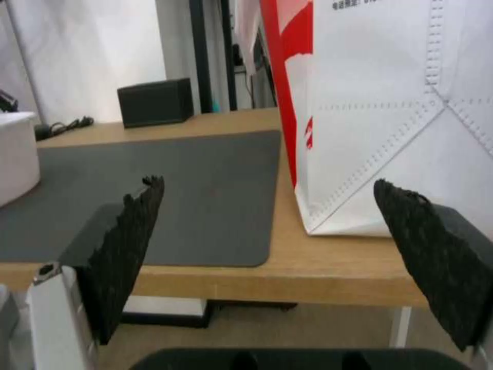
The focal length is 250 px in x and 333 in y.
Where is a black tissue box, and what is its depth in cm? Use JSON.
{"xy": [163, 102], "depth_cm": 77.9}
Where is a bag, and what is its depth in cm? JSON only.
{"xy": [384, 82], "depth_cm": 20.2}
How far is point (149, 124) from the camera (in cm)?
80.5
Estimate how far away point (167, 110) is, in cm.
78.5
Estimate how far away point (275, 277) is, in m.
0.225
